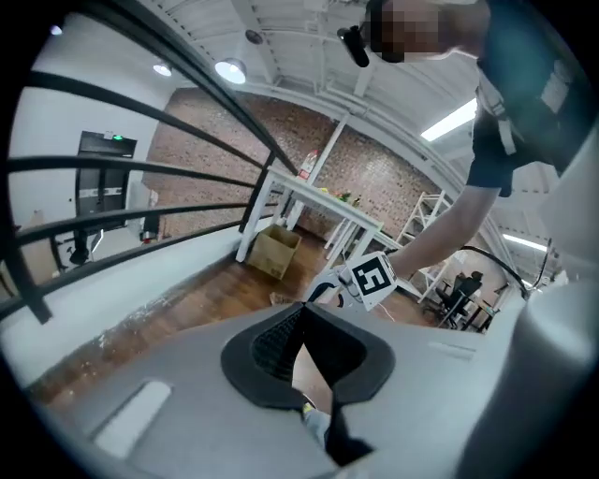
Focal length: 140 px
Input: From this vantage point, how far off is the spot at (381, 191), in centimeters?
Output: approx. 256.9 cm
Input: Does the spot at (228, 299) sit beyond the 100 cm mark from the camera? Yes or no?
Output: no
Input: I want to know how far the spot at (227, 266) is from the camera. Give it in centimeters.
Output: approx. 89.3 cm
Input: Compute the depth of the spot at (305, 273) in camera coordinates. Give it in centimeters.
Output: approx. 135.9 cm
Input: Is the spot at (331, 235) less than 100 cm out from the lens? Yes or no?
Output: no
